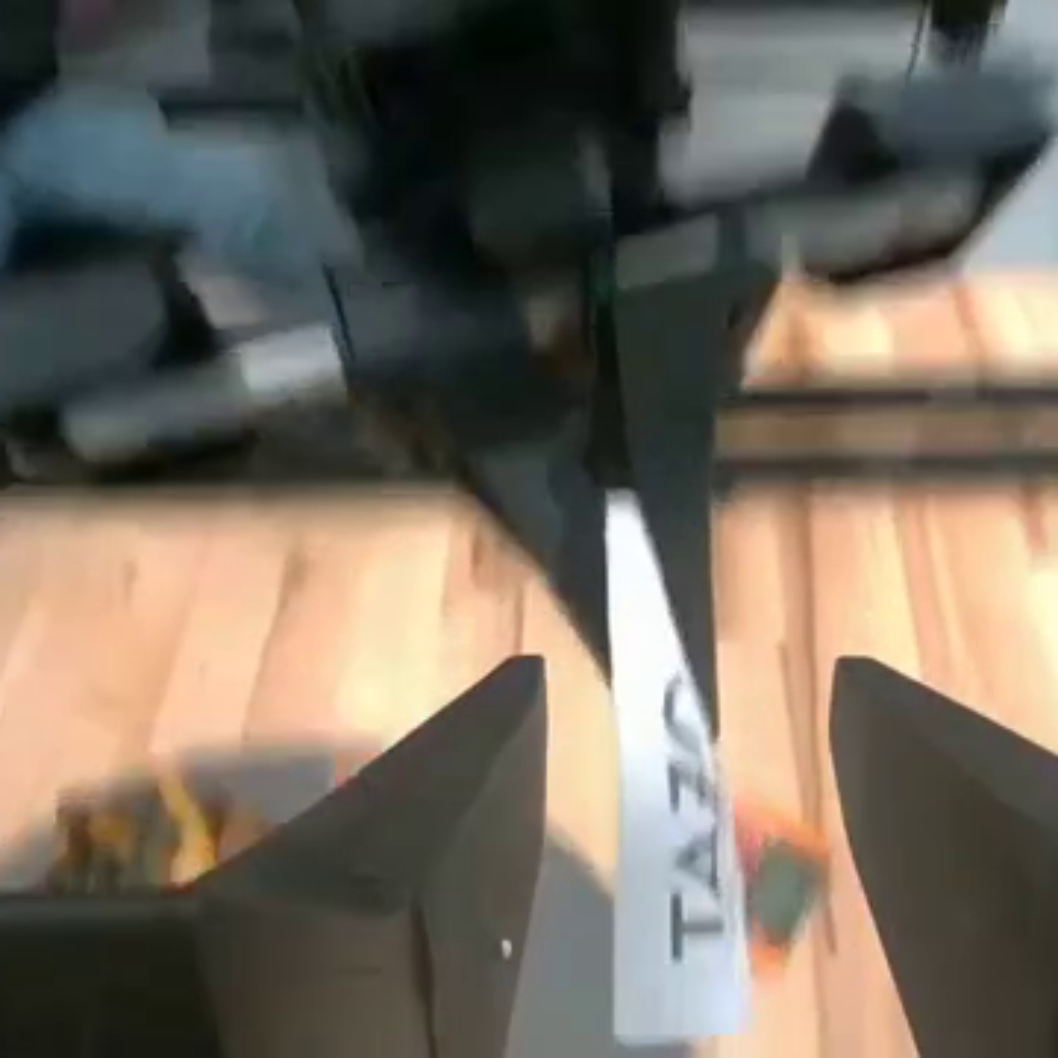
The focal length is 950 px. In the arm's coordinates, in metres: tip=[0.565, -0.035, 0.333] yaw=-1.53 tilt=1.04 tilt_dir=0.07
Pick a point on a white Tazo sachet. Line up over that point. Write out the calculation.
White Tazo sachet: at (686, 985)
Spot straight below the gripper: (692, 799)
Gap right in the picture ≈ -0.002 m
Gap up in the picture ≈ -0.024 m
Picture right, in the arm's axes = (cos(yaw), sin(yaw)) = (cos(-1.53), sin(-1.53)) = (0.041, -0.999)
Picture up, in the arm's axes = (-sin(yaw), cos(yaw)) = (0.999, 0.041)
Move = gap right × picture right + gap up × picture up = -0.002 × (0.041, -0.999) + (-0.024) × (0.999, 0.041) = (-0.024, 0.001) m
Goal = tip + move = (0.565, -0.035) + (-0.024, 0.001) = (0.541, -0.034) m
Length of the move = √((-0.024)² + 0.001²) = 0.024 m
Already lined up (within 0.02 m)? 0.024 ≥ 0.02, so no
